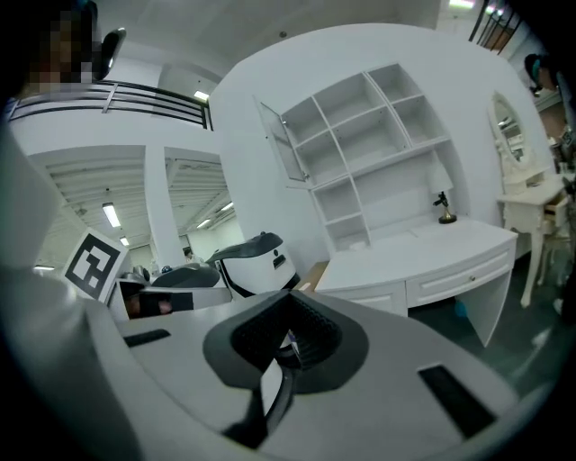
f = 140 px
Prompt: please estimate depth for point (229, 268)
Give it in feet.
Response: Roughly 2.9 ft from the viewpoint.

Prompt: Give me the range from the camera to point (259, 232). Give it in feet.
Response: Looks like 5.1 ft.

Prompt: the depth at point (249, 181) (feet)?
Response: Roughly 4.9 ft.

Prompt: Which one is more distant from the lens: point (210, 231) or point (246, 167)?
Response: Point (210, 231) is further away.

Prompt: How long would a straight line from point (246, 167) to point (236, 121) be (feet)?
Response: It comes to 2.3 ft.

Prompt: Work out how far point (236, 121) is from the camera's viewpoint. Give it in feet.
Response: 4.7 ft.

